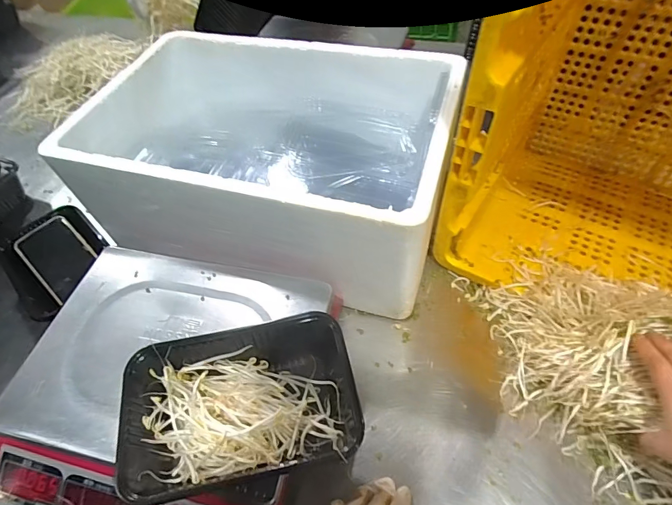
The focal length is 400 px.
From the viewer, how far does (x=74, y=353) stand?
1.385 feet

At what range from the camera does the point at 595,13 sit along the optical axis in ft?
1.741

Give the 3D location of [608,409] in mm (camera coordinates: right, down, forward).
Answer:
(273, 157, 404)

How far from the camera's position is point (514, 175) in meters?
0.651

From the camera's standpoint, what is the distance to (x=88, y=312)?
0.454 metres

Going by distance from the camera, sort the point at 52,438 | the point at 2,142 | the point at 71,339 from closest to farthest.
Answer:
the point at 52,438
the point at 71,339
the point at 2,142

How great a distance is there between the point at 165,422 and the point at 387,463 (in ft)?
0.777

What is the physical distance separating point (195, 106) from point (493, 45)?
474mm

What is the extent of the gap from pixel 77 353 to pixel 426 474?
0.388 meters

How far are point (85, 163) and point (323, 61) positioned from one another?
344 millimetres

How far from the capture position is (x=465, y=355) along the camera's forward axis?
0.496 m

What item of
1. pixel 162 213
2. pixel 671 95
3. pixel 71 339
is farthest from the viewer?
pixel 671 95

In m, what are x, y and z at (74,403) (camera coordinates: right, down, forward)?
(-0.256, 0.148, 0.395)

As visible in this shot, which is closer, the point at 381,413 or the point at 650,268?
the point at 381,413

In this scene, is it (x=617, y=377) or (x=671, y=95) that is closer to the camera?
(x=617, y=377)

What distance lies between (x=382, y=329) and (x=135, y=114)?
467 mm

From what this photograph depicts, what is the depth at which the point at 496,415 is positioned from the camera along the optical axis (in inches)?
17.78

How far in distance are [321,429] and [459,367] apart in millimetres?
212

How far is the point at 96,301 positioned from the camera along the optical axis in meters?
0.459

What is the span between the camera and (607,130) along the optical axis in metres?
0.614

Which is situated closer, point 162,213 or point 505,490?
point 505,490

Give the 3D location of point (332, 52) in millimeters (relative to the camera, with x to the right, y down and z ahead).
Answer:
(-5, -286, 579)

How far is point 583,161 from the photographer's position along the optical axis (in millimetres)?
660
